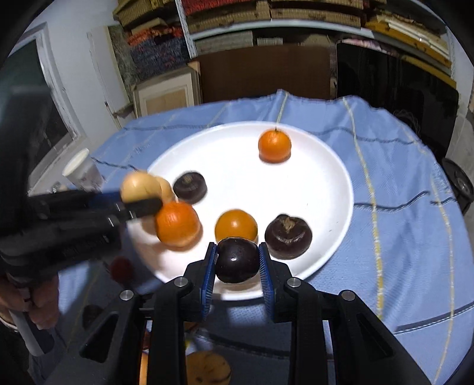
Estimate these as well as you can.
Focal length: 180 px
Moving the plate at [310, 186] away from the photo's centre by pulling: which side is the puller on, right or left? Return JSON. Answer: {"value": "right"}
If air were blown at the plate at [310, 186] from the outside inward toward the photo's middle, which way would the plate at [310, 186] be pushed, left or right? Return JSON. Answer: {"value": "left"}
